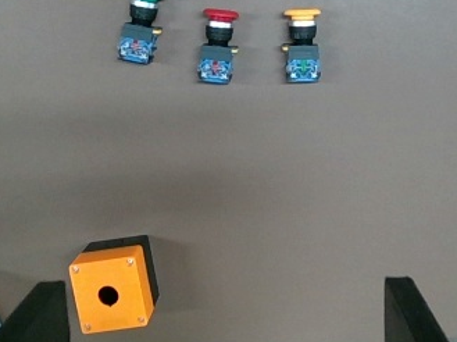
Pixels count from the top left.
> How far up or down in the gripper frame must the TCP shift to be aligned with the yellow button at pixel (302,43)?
Up 6.4 centimeters.
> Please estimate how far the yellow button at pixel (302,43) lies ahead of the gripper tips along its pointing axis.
41.6 centimeters.
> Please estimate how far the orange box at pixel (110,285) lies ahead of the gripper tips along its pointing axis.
38.0 centimeters.
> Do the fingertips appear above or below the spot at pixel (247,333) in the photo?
Above.
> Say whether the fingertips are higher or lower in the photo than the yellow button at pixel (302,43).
Lower.
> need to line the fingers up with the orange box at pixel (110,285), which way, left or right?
Left.
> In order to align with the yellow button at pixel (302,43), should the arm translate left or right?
Right.
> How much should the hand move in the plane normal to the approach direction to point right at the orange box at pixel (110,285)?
Left 14.4 centimeters and down 18.8 centimeters.
